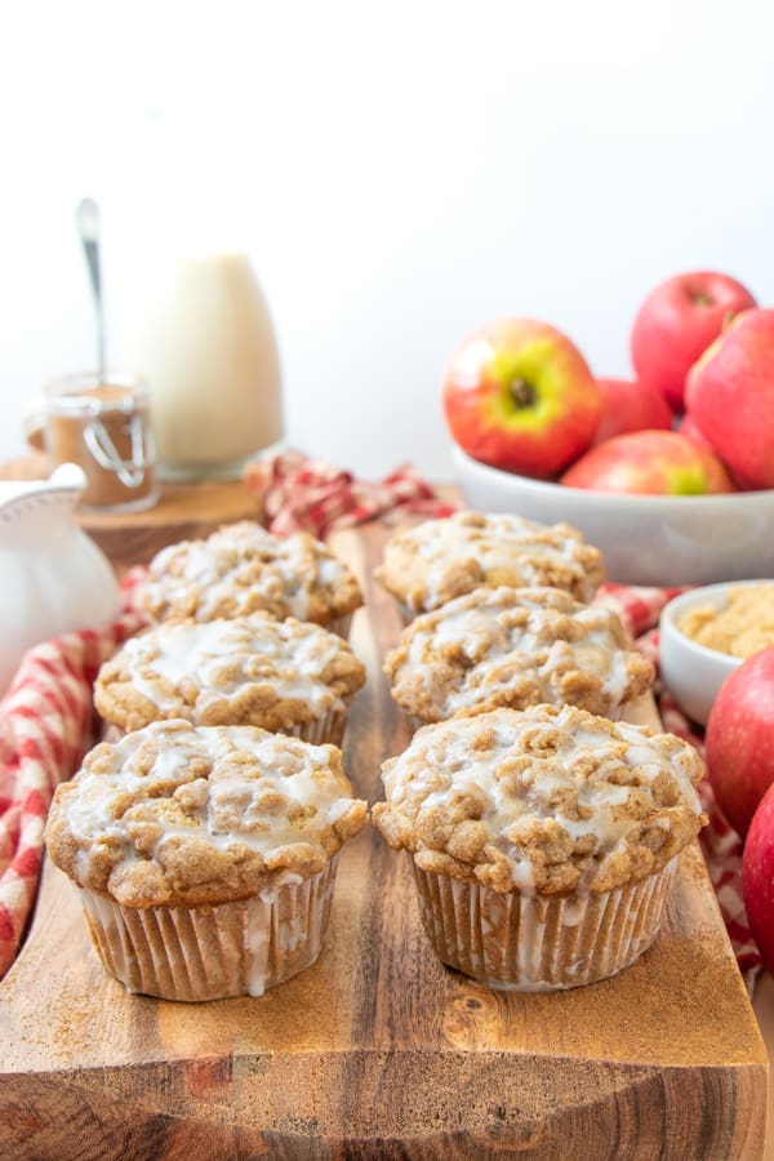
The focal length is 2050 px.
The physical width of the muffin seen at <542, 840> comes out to 8.4 cm.
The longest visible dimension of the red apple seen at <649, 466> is 6.3 cm.
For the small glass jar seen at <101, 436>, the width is 4.9 cm.
